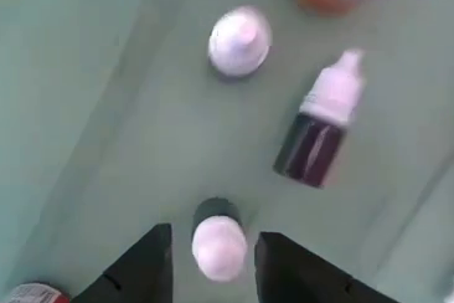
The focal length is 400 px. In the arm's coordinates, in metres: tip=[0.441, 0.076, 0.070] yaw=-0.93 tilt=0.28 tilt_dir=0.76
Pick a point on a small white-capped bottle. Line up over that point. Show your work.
Small white-capped bottle: at (218, 242)
Where the gripper would land: (216, 232)
Error right in the image ≈ 0.000 m
Error up in the image ≈ -0.003 m
Image right, in the arm's axes = (cos(yaw), sin(yaw)) = (cos(-0.93), sin(-0.93)) = (0.598, -0.802)
Image up, in the arm's axes = (-sin(yaw), cos(yaw)) = (0.802, 0.598)
Move = error right × image right + error up × image up = 0.000 × (0.598, -0.802) + (-0.003) × (0.802, 0.598) = (-0.002, -0.002) m
New position = tip + move = (0.441, 0.076) + (-0.002, -0.002) = (0.439, 0.074) m
Distance to move = √((-0.002)² + (-0.002)²) = 0.003 m
Lined up to begin with (within 0.02 m)? 0.003 < 0.02, so yes
